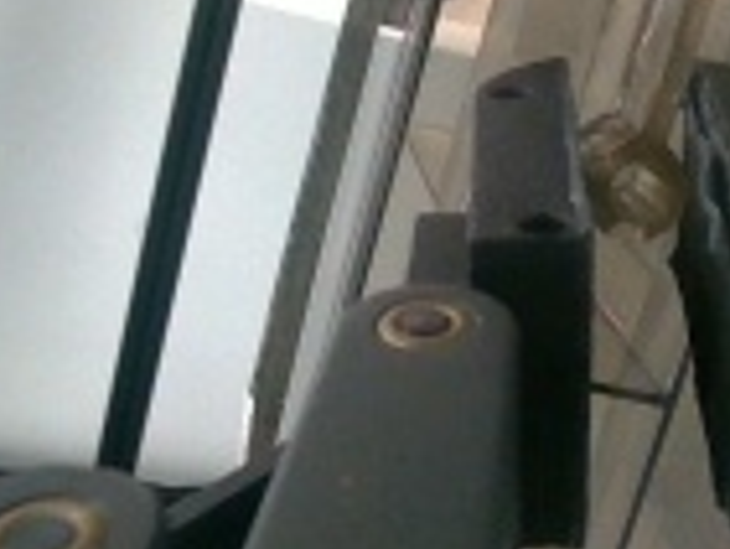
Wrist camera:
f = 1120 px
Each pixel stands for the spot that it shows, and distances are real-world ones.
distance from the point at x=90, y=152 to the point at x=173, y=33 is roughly 0.6 ft
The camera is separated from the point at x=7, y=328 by 4.4 ft.
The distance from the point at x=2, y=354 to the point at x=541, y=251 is 4.4 ft.
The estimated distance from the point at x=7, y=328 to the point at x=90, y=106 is 0.9 ft.
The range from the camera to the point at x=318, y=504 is 0.2 ft.
